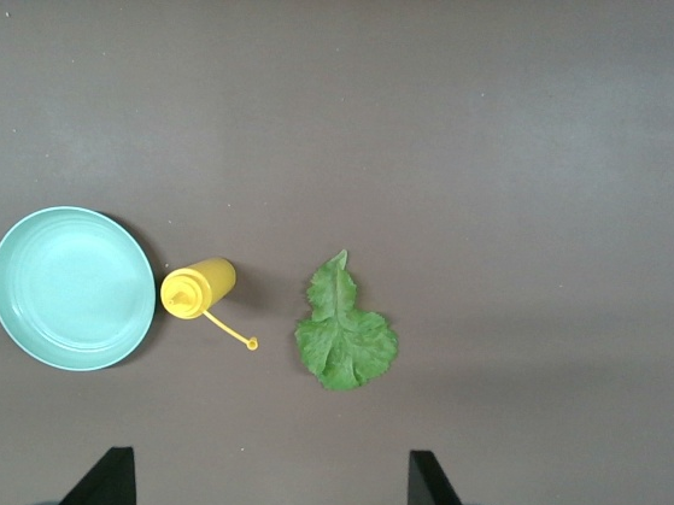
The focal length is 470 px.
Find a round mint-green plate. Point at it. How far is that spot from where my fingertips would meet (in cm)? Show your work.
Where the fingertips would meet: pixel (276, 461), depth ≈ 16.4 cm
Round mint-green plate: pixel (71, 277), depth ≈ 56.5 cm
Forward = object depth - fingertip depth = 56.5 - 16.4 = 40.1 cm
Right of the fingertips ≈ -27.5 cm
Down from the fingertips ≈ -7.6 cm
Straight-line distance = √(forward² + right² + down²) = √(40.1² + (-27.5)² + (-7.6)²) = 49.2 cm
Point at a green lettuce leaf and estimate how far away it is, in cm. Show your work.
Location: (347, 344)
Edges: (310, 284), (368, 380)
Size in pixels = √((368 - 310)² + (380 - 284)²) = 112 px
Real size ≈ 13.9 cm
Depth = focal length × real size / size in pixels = 470 × 13.9 / 112 = 58.3 cm
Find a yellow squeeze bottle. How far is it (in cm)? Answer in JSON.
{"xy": [198, 286], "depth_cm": 42.1}
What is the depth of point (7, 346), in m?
0.590
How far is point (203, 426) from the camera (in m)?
0.600
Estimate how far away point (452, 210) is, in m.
0.545
